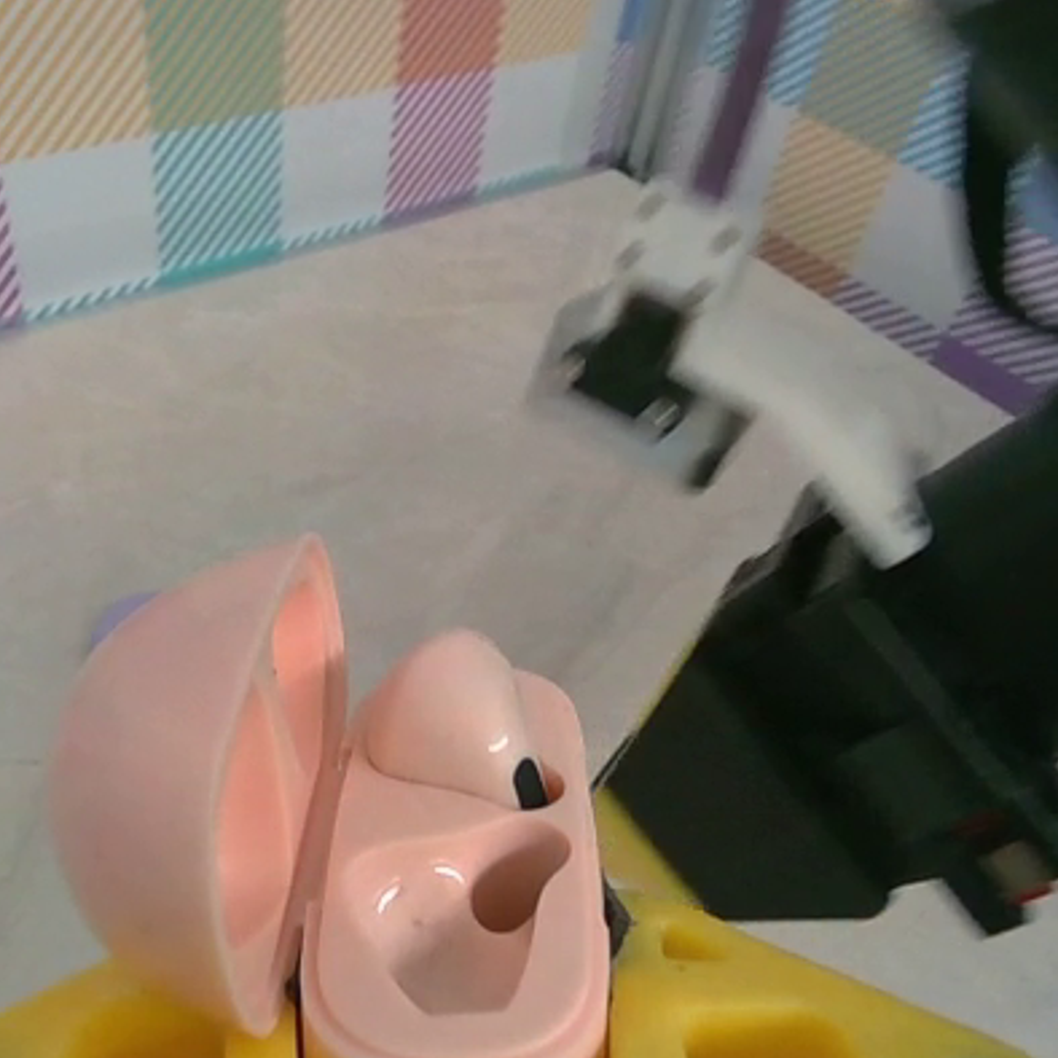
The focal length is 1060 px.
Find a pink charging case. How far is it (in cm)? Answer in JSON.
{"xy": [441, 986], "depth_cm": 7.0}
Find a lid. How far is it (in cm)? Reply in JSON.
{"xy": [186, 772], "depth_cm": 6.1}
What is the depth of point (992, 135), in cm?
14.8
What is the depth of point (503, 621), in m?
0.477
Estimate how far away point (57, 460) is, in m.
0.508
